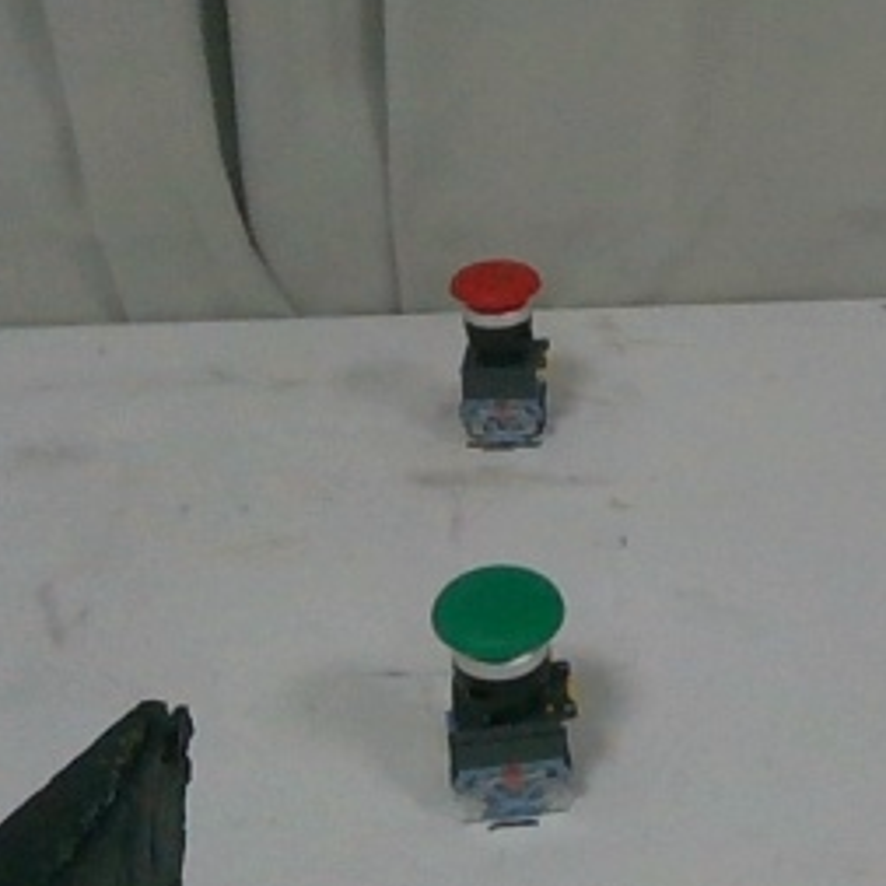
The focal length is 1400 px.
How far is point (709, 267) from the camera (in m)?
0.716
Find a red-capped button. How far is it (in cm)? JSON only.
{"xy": [495, 288], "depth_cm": 59.0}
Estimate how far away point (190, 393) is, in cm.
67.0
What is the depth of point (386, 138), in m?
0.663
